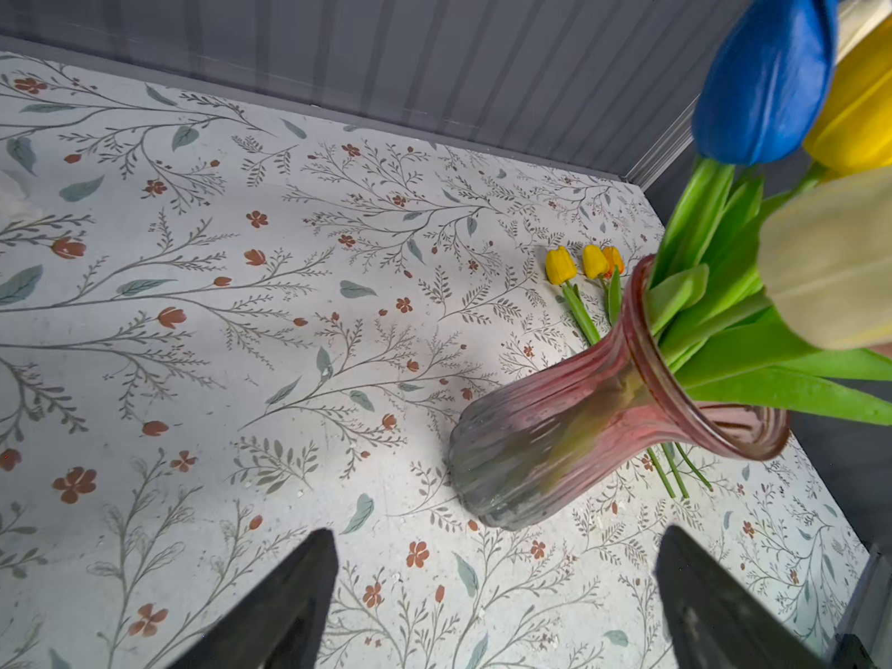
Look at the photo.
1. camera to the blue tulip distance pls
Measure in cm. Digits only.
10.1
2. Which horizontal and vertical shift centers the end effector on the blue tulip in cm?
right by 7.2 and up by 9.5
3. By how much, and which way, is the vase off to the side of the gripper in cm?
right by 3.3
